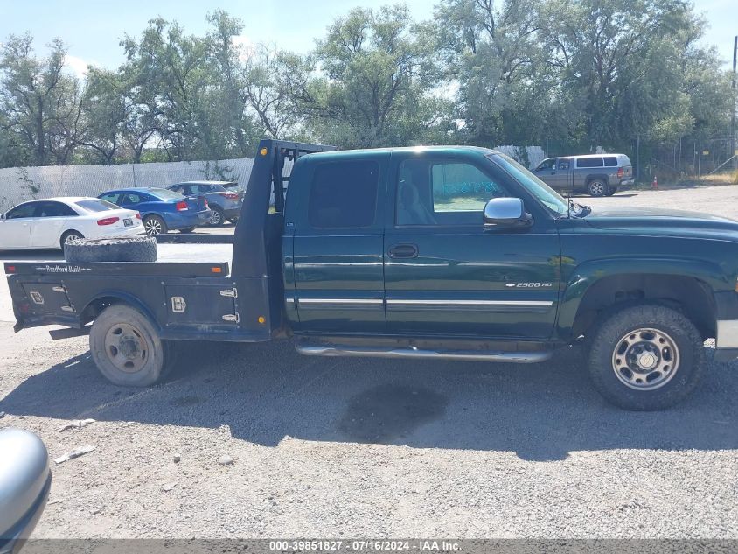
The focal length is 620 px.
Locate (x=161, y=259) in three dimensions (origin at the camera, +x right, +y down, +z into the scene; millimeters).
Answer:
(-2134, -180, 6377)

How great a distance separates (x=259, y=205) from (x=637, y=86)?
33788 mm

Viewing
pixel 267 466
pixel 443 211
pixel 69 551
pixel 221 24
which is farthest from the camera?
pixel 221 24

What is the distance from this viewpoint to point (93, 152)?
122 feet

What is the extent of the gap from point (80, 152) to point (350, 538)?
130ft

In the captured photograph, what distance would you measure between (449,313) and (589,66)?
33839 millimetres

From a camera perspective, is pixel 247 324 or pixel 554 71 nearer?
pixel 247 324

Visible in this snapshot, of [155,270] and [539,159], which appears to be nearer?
[155,270]

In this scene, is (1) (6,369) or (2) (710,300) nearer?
(2) (710,300)

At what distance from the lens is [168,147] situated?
3698 centimetres

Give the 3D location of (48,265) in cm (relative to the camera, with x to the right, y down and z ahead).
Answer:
(-301, -11, 583)

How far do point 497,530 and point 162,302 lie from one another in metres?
3.50

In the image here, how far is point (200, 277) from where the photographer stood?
209 inches

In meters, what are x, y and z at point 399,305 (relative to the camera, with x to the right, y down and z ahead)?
(0.24, 0.22, 4.93)

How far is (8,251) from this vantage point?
16038 millimetres

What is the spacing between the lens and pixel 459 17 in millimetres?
34841

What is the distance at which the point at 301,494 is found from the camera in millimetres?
3774

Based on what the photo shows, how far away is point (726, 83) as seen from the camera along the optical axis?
1459 inches

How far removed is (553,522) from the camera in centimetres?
334

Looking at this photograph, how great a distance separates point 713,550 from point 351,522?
184 cm

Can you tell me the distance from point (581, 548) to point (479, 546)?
19.8 inches

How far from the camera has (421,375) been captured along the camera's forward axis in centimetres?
565

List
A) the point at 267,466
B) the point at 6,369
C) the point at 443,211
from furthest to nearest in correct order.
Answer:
the point at 6,369 > the point at 443,211 > the point at 267,466
